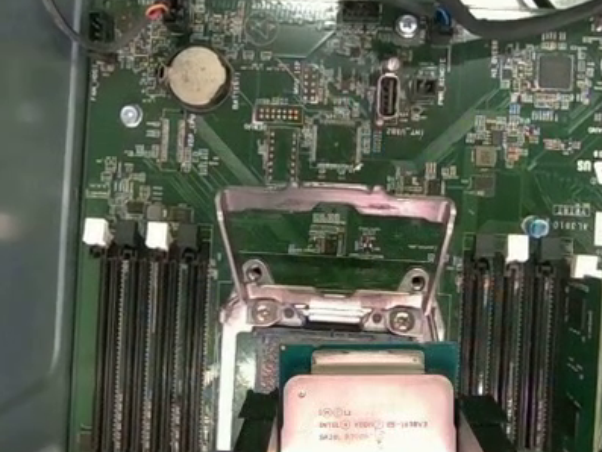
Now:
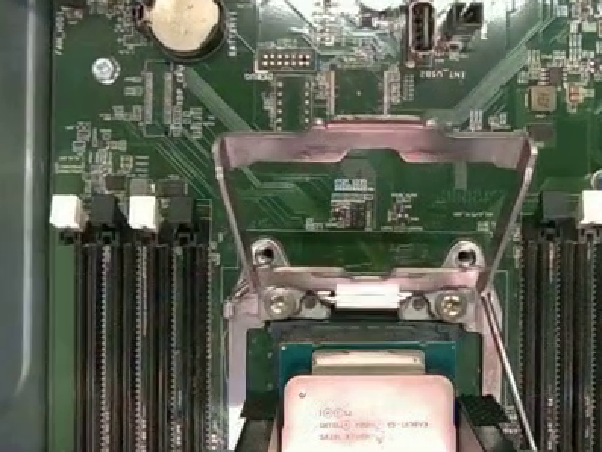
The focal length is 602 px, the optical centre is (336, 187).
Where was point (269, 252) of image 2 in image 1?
[258, 270]
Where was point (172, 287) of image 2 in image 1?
[177, 295]
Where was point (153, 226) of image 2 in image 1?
[165, 247]
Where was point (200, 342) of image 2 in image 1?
[198, 340]
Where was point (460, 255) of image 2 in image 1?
[413, 280]
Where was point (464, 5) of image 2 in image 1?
[422, 80]
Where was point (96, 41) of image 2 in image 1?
[124, 91]
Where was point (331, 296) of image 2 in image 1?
[305, 309]
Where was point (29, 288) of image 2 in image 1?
[62, 291]
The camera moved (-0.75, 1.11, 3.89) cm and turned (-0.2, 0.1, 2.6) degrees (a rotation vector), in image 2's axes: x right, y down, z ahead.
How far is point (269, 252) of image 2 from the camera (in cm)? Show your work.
In image 1: (258, 270)
Lens distortion: small
Without the rotation = (258, 270) rotated by (0.2, -0.1, -2.6) degrees = (261, 271)
Disparity in y = 271 − 252 = 19 px
Pixels from centre = 271 − 187 = 84 px
Depth = (focal length × move down − pixels from centre × move ahead) / disparity = (602 × 1.11 − 84 × 3.89) / 19 = (668.22 − 326.76) / 19 = 341.46 / 19 = 18.0 cm
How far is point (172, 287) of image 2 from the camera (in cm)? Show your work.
In image 1: (177, 295)
Lens distortion: small
Without the rotation = (177, 295) rotated by (0.2, -0.1, -2.6) degrees = (181, 300)
Disparity in y = 300 − 287 = 13 px
Pixels from centre = 300 − 187 = 113 px
Depth = (focal length × move down − pixels from centre × move ahead) / disparity = (602 × 1.11 − 113 × 3.89) / 13 = (668.22 − 439.57) / 13 = 228.65 / 13 = 17.6 cm
